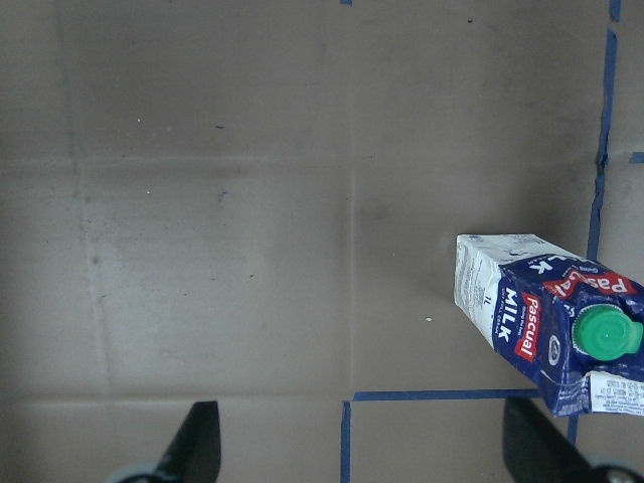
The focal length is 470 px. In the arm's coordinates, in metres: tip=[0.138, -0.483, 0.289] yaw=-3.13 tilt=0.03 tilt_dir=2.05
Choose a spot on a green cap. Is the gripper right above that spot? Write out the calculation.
Green cap: at (605, 332)
Where the gripper would land: (334, 263)
Offset right in the picture: about 0.148 m
Offset up in the picture: about -0.010 m
Picture right, in the arm's axes = (cos(yaw), sin(yaw)) = (cos(-3.13), sin(-3.13)) = (-1.000, -0.012)
Picture up, in the arm's axes = (-sin(yaw), cos(yaw)) = (0.012, -1.000)
Move = offset right * picture right + offset up * picture up = 0.148 * (-1.000, -0.012) + (-0.010) * (0.012, -1.000) = (-0.148, 0.008) m
Goal = tip + move = (0.138, -0.483) + (-0.148, 0.008) = (-0.010, -0.475) m
Length of the move = sqrt((-0.148)^2 + 0.008^2) = 0.148 m
Lined up (within 0.02 m)? 0.148 >= 0.02, so no
